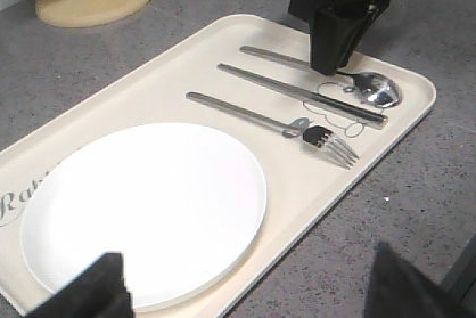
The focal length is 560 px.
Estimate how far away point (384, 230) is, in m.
0.403
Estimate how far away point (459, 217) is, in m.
0.405
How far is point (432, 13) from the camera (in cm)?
61.0
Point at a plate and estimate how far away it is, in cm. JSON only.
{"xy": [166, 195], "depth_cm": 44.7}
